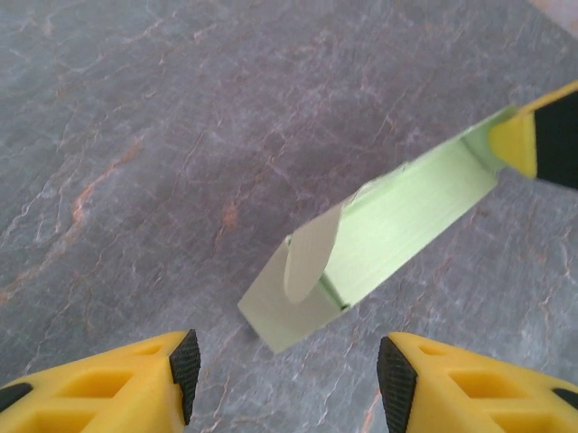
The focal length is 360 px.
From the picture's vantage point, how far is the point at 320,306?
0.16m

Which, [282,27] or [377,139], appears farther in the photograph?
[282,27]

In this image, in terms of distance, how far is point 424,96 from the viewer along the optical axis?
389mm

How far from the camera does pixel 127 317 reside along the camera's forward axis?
9.54 inches

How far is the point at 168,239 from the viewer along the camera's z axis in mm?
270

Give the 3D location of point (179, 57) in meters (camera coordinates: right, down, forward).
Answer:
(-0.105, -0.159, 0.350)

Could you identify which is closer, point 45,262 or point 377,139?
point 45,262

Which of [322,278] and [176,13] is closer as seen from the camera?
[322,278]

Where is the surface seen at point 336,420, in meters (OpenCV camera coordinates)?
(0.035, 0.137, 0.238)

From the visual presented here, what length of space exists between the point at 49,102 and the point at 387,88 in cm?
32.8

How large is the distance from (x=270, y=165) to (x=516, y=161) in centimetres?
18.6

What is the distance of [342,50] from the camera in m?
0.40

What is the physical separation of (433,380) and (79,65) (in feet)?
1.24

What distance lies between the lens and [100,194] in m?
0.28

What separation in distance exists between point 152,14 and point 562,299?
0.48 m

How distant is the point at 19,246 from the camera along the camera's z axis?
249mm

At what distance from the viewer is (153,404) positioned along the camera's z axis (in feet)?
0.21
